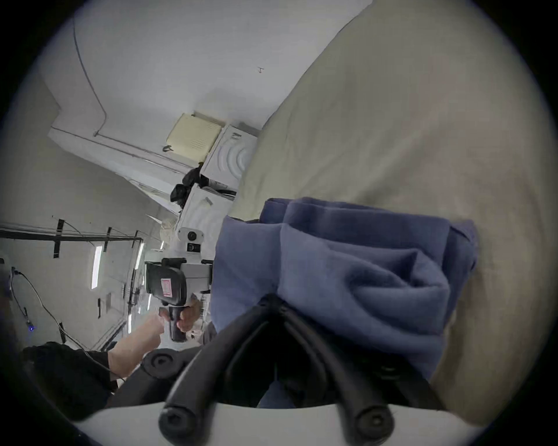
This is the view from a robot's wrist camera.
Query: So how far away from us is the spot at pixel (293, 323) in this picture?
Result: approx. 7 centimeters
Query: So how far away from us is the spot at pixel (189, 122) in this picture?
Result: approx. 124 centimeters
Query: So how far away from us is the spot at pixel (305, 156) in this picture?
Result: approx. 20 centimeters
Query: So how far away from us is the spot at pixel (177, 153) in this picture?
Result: approx. 137 centimeters
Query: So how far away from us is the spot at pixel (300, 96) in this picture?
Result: approx. 40 centimeters
